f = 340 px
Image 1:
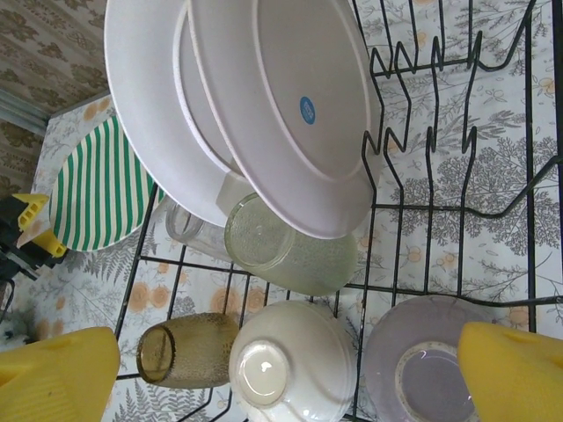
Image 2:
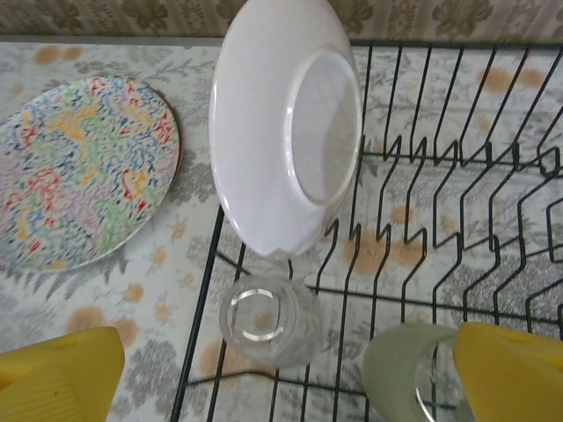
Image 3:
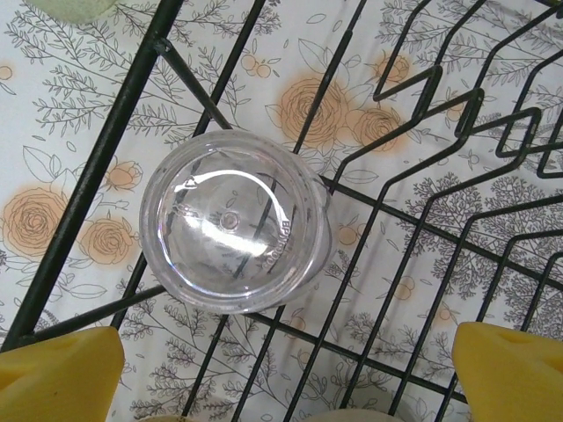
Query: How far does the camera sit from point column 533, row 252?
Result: 213 millimeters
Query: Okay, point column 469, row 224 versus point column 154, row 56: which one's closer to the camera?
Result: Point column 154, row 56
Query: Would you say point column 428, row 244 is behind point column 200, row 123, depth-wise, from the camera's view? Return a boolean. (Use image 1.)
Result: True
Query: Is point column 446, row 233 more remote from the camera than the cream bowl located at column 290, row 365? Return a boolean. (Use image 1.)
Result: True
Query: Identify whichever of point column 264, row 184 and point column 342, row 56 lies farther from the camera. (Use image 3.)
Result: Point column 342, row 56
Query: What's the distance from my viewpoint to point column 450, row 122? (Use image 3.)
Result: 212 millimeters
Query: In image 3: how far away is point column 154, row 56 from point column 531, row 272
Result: 239 millimeters
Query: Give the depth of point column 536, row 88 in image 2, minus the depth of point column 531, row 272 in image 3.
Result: 184 millimeters
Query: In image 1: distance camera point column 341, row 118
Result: 284 millimeters
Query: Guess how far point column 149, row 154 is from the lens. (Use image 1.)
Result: 230 millimeters
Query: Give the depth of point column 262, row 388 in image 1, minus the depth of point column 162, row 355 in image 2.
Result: -66 millimeters
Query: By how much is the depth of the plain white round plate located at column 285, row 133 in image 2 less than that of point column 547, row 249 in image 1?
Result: 67 millimeters
